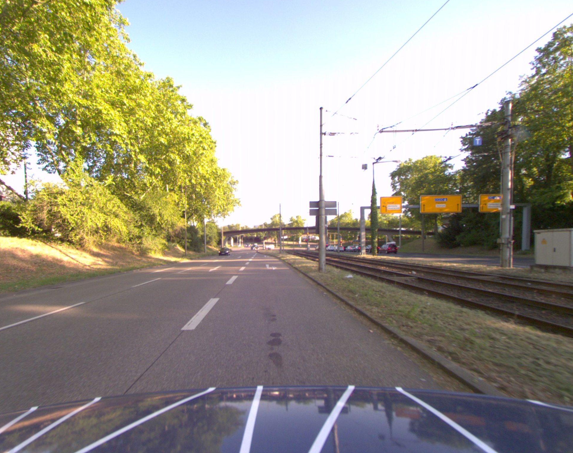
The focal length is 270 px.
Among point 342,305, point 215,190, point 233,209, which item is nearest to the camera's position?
point 342,305

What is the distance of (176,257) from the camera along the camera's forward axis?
32.9m

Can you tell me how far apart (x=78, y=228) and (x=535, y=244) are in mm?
24875

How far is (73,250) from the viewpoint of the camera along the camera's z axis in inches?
735

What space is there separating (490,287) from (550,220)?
32.5 metres

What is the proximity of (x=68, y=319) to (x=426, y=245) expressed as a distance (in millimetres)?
59088

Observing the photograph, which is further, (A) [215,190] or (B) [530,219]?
(A) [215,190]

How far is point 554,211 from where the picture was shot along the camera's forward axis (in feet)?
108

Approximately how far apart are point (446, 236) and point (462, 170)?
13.9 m

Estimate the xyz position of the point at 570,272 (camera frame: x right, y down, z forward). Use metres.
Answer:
(10.56, 1.80, 11.20)

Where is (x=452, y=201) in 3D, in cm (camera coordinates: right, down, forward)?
(1853, -265, 3314)

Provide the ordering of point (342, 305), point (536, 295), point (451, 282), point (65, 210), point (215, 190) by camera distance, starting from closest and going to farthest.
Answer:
point (342, 305) < point (536, 295) < point (451, 282) < point (65, 210) < point (215, 190)

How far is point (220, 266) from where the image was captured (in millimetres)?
21422

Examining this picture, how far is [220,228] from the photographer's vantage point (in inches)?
2897

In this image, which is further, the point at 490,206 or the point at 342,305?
the point at 490,206

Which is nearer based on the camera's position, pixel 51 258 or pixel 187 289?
pixel 187 289

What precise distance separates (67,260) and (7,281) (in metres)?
6.47

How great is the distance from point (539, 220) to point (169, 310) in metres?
43.8

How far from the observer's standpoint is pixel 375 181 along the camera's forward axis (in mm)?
29902

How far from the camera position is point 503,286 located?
998 cm

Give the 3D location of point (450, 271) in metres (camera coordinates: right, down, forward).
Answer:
(8.51, 2.45, 15.01)

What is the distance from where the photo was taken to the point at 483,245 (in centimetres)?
4144

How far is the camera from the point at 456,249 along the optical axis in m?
45.8
